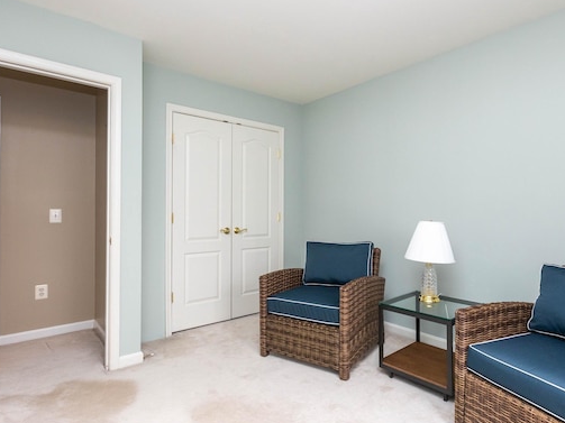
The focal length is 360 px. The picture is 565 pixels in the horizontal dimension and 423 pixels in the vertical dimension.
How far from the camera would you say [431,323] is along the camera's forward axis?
2905mm

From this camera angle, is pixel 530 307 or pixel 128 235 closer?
pixel 530 307

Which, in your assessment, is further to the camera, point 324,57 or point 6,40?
point 324,57

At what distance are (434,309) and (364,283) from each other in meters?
0.53

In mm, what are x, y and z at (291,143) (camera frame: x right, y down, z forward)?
(114, -793, 4217)

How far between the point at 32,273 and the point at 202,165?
1.76m

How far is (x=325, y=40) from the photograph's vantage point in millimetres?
2676

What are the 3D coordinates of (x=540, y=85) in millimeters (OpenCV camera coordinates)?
(1691, -823, 2270)

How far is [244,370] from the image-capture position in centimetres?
256

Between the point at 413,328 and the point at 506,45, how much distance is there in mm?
2306

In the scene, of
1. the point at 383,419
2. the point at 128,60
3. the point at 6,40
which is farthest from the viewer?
the point at 128,60

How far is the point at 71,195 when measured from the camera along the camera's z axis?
140 inches

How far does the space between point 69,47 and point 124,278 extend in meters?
1.59

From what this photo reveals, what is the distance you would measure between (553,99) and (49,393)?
3.62 m

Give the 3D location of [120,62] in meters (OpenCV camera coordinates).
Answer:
(-1.14, -1.06, 2.67)

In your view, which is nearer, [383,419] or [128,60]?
[383,419]

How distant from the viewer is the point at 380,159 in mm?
3363

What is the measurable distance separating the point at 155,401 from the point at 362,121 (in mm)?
2849

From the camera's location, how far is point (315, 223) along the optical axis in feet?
13.6

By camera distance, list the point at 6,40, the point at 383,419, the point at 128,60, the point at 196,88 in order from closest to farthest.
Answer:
the point at 383,419, the point at 6,40, the point at 128,60, the point at 196,88

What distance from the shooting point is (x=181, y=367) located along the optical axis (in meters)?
2.64

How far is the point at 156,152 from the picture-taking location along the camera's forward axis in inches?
129

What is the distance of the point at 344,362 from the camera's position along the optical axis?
238cm
